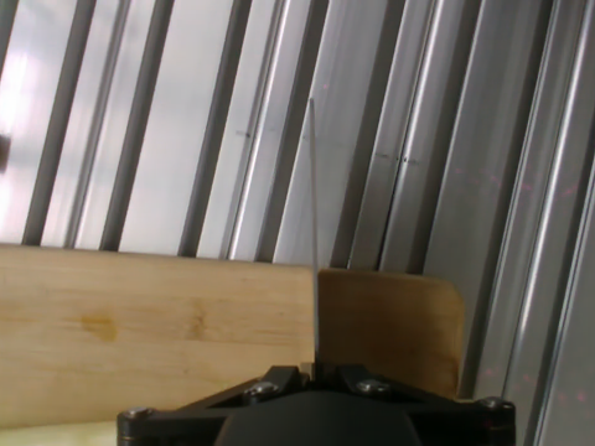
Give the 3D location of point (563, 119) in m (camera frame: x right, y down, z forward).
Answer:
(0.140, -0.055, 0.289)

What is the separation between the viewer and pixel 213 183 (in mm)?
296

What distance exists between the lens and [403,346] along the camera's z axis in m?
0.282

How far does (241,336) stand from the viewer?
283 millimetres

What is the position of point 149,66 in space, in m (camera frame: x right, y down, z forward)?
(-0.077, -0.082, 0.296)

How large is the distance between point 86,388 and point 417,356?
16.5 centimetres

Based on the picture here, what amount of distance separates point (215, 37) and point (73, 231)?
124mm

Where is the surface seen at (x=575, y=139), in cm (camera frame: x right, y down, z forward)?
(14.7, -4.4, 28.9)

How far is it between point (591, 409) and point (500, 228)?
0.352ft

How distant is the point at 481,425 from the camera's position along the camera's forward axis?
0.117 meters

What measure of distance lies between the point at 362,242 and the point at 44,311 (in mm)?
162

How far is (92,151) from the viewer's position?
0.298 metres

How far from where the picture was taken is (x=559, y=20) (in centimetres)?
28.9

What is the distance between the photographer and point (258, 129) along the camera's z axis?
0.966 feet

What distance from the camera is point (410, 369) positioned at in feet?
0.926

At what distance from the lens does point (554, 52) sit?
0.948 ft

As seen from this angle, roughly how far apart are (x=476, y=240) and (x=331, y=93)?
109 mm

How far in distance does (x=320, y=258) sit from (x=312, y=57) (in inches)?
4.16
